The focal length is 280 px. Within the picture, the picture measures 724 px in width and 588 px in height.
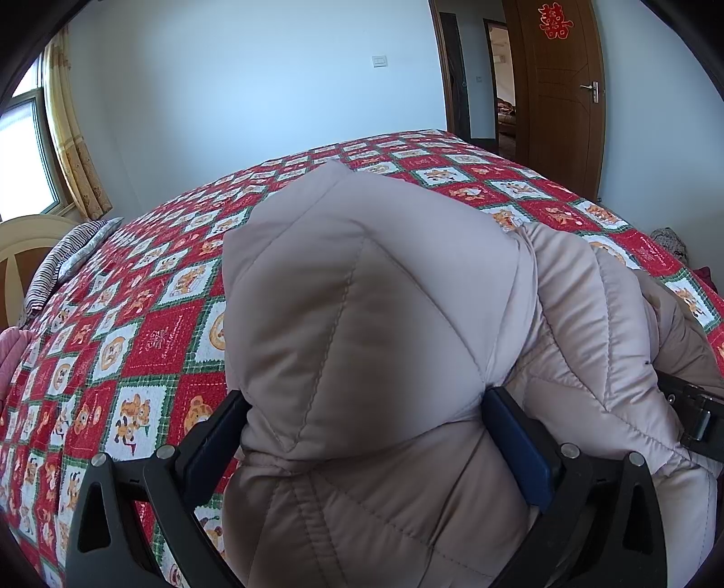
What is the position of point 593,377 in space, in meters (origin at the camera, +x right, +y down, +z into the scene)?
(0.092, 0.027, 0.082)

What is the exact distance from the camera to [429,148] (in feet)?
1.947

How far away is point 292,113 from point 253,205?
4.993 ft

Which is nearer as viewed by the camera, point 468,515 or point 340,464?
point 468,515

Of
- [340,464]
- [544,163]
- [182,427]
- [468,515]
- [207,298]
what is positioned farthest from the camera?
[544,163]

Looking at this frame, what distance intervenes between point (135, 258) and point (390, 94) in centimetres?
183.5

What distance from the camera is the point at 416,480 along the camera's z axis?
7.8 centimetres

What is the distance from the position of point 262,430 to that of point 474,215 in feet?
0.377

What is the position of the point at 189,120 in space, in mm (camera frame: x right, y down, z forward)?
(-1222, -1330, 1297)

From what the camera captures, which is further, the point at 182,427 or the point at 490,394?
the point at 182,427

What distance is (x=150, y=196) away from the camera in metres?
1.564

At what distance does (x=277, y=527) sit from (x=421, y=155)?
643 mm

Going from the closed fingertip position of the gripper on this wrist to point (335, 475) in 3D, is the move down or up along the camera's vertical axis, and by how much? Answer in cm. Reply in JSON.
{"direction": "down", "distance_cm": 2.2}

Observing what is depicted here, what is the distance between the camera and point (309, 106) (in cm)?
145.7

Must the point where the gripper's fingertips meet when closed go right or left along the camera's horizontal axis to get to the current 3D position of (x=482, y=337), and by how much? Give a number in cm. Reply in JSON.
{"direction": "right", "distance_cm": 4.4}

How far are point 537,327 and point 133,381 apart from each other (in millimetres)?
315

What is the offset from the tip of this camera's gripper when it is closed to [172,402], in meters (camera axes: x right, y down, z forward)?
(-0.152, 0.037, 0.043)

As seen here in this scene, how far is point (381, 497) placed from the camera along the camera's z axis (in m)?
0.076

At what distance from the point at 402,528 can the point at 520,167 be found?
0.608 m

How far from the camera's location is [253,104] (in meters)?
1.362

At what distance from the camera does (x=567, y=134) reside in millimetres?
1280

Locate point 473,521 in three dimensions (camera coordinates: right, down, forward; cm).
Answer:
(3.3, 6.5, 6.3)

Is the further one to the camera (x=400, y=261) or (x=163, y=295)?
(x=163, y=295)

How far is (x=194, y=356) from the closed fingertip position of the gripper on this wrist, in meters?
0.163

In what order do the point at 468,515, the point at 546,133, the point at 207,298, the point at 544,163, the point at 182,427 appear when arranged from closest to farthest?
the point at 468,515 → the point at 182,427 → the point at 207,298 → the point at 546,133 → the point at 544,163

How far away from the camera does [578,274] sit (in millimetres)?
101

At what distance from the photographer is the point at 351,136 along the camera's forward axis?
5.388 feet
